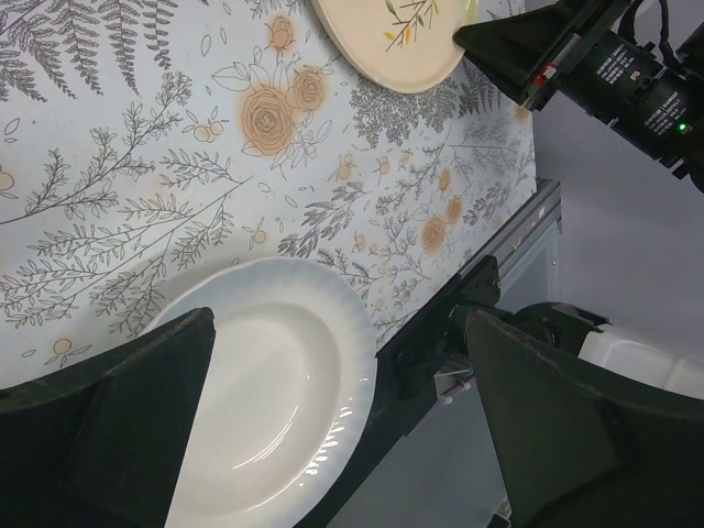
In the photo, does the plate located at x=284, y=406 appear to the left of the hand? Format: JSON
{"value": true}
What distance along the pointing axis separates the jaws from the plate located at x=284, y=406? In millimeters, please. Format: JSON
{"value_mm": 48}
